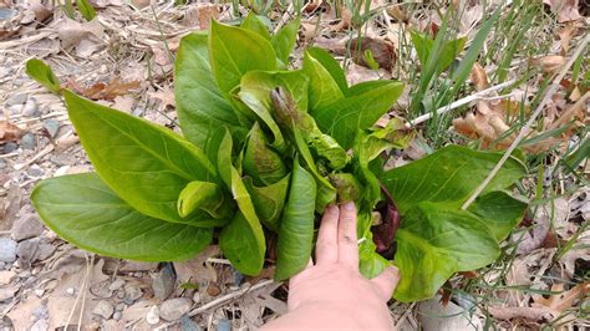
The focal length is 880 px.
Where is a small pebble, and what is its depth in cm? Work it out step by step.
Location: (163, 283)
Edges: (159, 299), (169, 264)
Size in pixels = sqrt((169 - 159)^2 + (299 - 264)^2) = 36 px
True size ≈ 3.7 cm
Distance from the camera = focal length * true size / size in pixels = 880 * 3.7 / 36 = 90.4 cm
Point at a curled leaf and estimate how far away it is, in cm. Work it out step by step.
Location: (296, 224)
Edges: (288, 278), (298, 158)
Size in pixels = sqrt((298 - 288)^2 + (278 - 158)^2) = 120 px
True size ≈ 10.8 cm
Distance from the camera = focal length * true size / size in pixels = 880 * 10.8 / 120 = 79.2 cm
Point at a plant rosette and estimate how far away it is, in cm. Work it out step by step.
Location: (274, 168)
Edges: (84, 146), (524, 202)
Size in pixels = sqrt((524 - 84)^2 + (202 - 146)^2) = 444 px
True size ≈ 42.2 cm
Distance from the camera = focal length * true size / size in pixels = 880 * 42.2 / 444 = 83.6 cm
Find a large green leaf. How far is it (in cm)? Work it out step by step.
Location: (111, 222)
Edges: (31, 194), (198, 251)
Size in pixels = sqrt((198 - 31)^2 + (251 - 194)^2) = 176 px
True size ≈ 16.8 cm
Distance from the camera = focal length * true size / size in pixels = 880 * 16.8 / 176 = 84.0 cm
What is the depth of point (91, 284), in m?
0.913
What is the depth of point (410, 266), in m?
0.864
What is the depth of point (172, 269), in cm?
92.1
